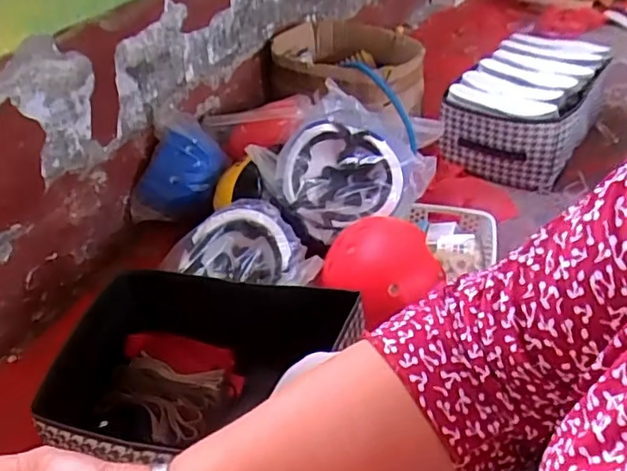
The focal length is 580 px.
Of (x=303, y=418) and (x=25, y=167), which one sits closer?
(x=303, y=418)

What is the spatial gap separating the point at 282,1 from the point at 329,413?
4.730 ft

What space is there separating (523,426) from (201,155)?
991 mm

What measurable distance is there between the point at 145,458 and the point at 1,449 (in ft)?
1.365

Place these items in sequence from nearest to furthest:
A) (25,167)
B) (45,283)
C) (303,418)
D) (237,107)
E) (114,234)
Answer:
(303,418) → (25,167) → (45,283) → (114,234) → (237,107)

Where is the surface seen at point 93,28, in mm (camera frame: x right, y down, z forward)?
(-419, -394, 1062)

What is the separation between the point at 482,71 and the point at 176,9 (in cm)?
75.0

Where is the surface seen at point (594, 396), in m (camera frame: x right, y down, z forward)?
(0.126, 0.073, 0.279)

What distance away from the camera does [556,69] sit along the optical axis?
1.452 m

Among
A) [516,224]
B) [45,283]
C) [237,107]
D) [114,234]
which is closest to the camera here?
[45,283]

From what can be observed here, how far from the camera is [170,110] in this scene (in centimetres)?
128.1

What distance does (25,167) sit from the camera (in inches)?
38.53

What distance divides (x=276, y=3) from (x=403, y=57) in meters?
0.374

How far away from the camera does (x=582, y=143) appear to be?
61.79 inches

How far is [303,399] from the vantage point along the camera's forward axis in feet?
1.068

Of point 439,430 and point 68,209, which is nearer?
point 439,430

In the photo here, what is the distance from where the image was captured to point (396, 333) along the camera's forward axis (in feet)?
1.159

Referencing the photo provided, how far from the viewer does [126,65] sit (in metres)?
1.150

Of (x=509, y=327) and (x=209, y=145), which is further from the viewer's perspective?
(x=209, y=145)

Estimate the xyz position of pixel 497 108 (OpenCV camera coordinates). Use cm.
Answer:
(40.7, -28.6, 135.0)

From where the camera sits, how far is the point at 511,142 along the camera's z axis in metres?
1.361

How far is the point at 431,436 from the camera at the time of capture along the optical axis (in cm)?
32.4

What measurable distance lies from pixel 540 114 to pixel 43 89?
3.320ft
